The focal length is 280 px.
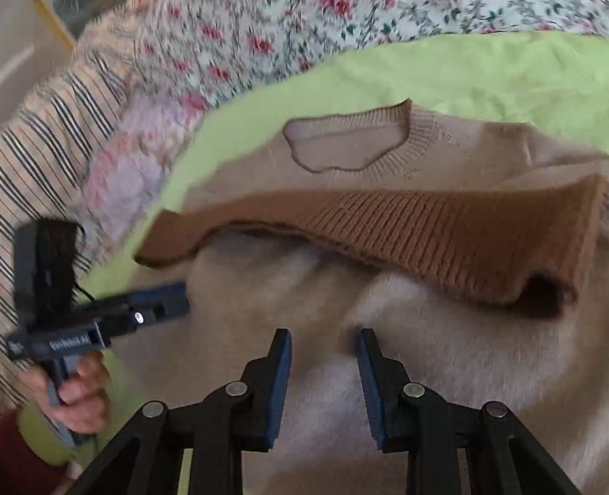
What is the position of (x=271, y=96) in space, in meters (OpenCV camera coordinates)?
(-0.056, -0.243, 0.409)

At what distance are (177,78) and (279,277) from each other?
615 millimetres

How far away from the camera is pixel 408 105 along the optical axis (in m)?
0.229

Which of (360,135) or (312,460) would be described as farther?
(360,135)

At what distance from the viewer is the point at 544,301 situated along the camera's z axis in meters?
0.084

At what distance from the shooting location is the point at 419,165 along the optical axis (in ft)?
0.669

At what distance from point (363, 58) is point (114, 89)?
0.598m

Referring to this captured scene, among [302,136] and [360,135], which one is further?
[302,136]

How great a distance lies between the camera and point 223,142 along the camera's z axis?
1.476 feet

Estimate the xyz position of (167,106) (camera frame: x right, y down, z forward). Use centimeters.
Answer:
(-32.7, -33.7, 55.4)

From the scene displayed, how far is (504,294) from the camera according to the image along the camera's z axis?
3.45 inches

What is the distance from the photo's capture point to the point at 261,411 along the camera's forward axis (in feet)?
0.233

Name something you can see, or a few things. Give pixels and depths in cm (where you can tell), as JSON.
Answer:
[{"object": "green sheet", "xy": [552, 83]}, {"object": "striped blanket", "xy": [28, 156]}, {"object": "floral quilt", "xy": [324, 5]}, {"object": "small beige sweater", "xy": [483, 374], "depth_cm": 8.6}]

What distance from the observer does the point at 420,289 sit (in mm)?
115

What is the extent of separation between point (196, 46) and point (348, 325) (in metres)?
0.586

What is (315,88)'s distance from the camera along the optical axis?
13.48 inches

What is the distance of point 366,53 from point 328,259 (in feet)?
1.037

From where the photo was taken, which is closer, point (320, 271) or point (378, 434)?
point (378, 434)
